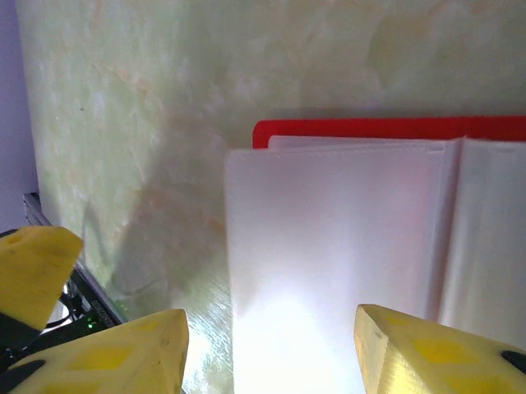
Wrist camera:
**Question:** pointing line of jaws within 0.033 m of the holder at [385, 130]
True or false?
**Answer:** false

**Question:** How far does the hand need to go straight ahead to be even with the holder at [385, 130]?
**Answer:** About 0.031 m.

